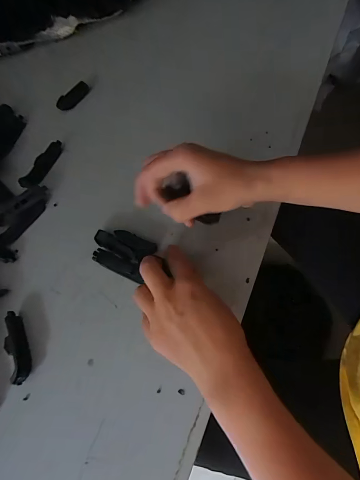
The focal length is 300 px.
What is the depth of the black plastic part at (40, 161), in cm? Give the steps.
Endpoints: (61, 141), (23, 187)
Physical span ~ 7.7 cm
Apparent span = sqrt((61 - 23)**2 + (187 - 141)**2) = 60 px
Depth = focal length * physical span / apparent span = 300 * 7.7 / 60 = 38.5 cm
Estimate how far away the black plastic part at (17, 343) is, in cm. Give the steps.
Endpoints: (8, 311), (24, 382)
Physical span ~ 7.7 cm
Apparent span = sqrt((24 - 8)**2 + (382 - 311)**2) = 73 px
Depth = focal length * physical span / apparent span = 300 * 7.7 / 73 = 31.6 cm
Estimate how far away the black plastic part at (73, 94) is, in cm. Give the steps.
Endpoints: (58, 109), (88, 85)
Physical span ~ 5.5 cm
Apparent span = sqrt((88 - 58)**2 + (109 - 85)**2) = 38 px
Depth = focal length * physical span / apparent span = 300 * 5.5 / 38 = 43.4 cm
